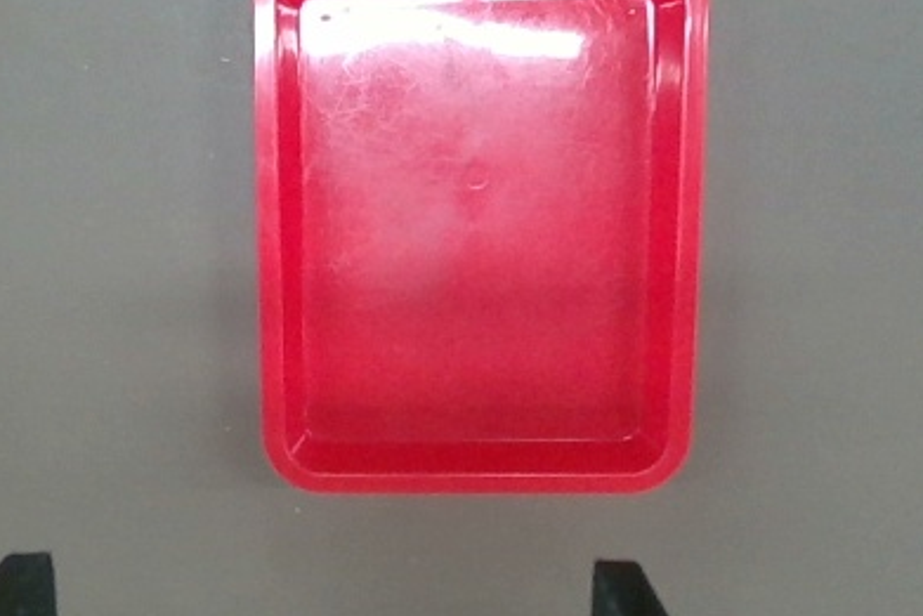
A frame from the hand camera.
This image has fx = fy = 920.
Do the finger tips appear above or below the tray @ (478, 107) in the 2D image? Below.
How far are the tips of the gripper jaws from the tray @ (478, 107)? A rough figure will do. 17 in.
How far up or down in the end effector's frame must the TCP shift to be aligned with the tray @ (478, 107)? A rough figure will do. Up by 4 in.
